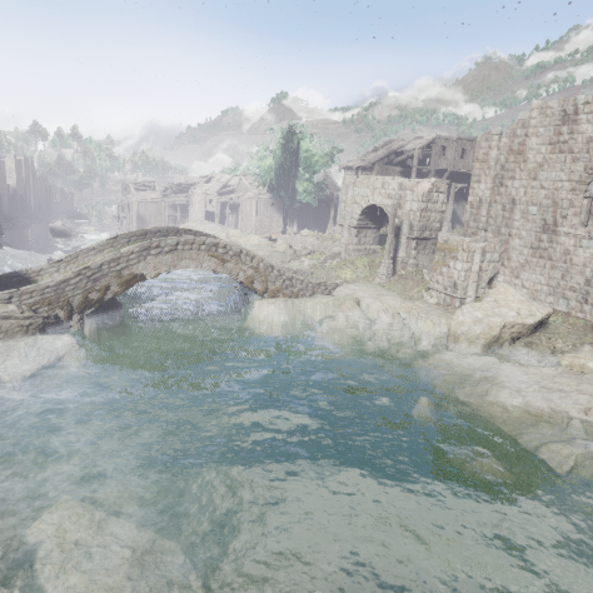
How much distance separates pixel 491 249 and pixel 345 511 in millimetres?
16338

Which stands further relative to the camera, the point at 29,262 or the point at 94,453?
the point at 29,262

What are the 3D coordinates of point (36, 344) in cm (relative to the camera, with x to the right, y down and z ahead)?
(-989, 181, 1491)

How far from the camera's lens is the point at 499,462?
1143cm

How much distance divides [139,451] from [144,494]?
5.66ft

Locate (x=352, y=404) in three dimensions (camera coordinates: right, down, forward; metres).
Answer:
(1.96, 3.84, 14.70)

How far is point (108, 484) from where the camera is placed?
9.88 meters

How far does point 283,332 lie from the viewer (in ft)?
68.8

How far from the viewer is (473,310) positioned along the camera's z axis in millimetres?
17662

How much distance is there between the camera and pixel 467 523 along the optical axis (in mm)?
9882

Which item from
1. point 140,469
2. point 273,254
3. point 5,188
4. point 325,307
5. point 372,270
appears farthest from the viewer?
point 5,188

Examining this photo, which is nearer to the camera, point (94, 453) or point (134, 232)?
point (94, 453)

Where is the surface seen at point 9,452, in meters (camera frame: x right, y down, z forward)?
(-7.72, 4.16, 10.65)

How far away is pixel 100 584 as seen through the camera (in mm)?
7470

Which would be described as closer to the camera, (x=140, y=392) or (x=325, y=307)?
(x=140, y=392)

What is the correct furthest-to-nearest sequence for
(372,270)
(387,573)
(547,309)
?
(372,270) > (547,309) > (387,573)

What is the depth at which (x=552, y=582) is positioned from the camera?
853cm

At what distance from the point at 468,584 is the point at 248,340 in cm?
1352

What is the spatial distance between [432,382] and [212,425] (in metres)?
8.45

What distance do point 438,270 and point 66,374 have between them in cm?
1858

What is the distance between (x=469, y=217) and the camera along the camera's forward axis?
75.5 ft

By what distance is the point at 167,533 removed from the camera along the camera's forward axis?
8760 mm

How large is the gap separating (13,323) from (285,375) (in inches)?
428
